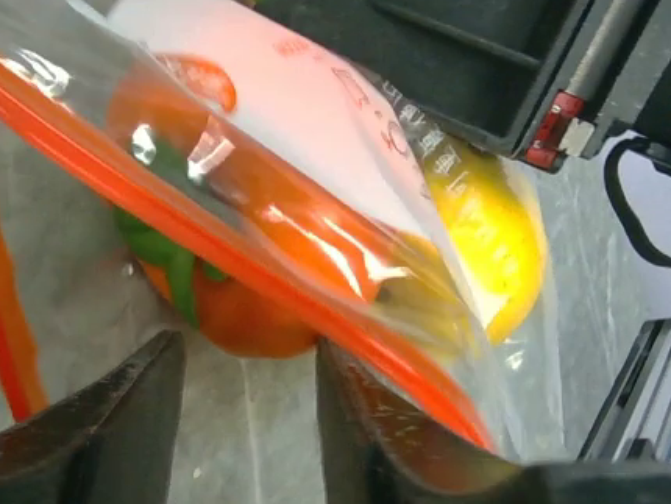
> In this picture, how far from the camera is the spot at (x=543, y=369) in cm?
38.1
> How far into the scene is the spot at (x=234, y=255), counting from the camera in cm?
11.1
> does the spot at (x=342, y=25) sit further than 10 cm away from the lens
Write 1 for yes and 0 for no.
1
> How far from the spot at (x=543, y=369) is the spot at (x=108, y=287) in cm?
29.2
